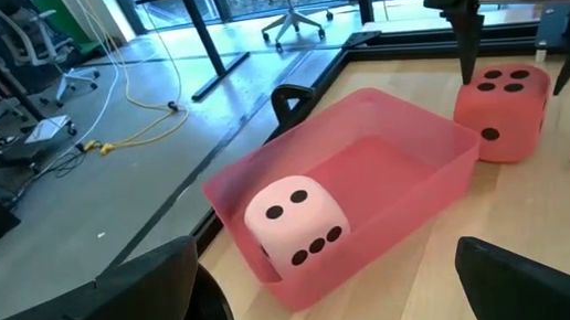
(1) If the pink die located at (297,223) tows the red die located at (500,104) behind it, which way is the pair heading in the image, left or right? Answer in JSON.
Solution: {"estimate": "left"}
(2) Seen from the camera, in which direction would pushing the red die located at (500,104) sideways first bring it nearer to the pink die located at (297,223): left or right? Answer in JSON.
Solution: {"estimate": "left"}
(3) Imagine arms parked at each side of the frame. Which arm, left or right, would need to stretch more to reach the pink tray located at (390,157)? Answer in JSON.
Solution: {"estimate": "left"}
